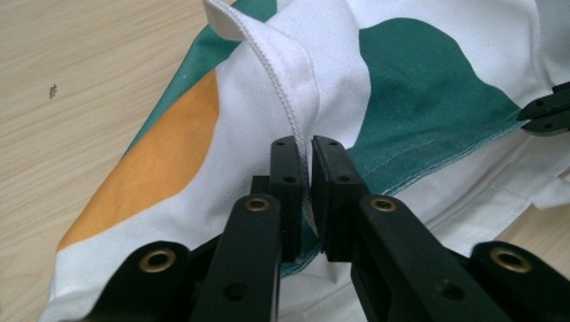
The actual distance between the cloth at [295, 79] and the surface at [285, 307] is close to 115 mm.
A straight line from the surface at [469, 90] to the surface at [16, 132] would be 343 mm long.
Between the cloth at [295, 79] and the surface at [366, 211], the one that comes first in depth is the surface at [366, 211].
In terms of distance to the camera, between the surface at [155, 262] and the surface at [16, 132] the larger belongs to the surface at [16, 132].
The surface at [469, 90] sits 199 mm from the camera.
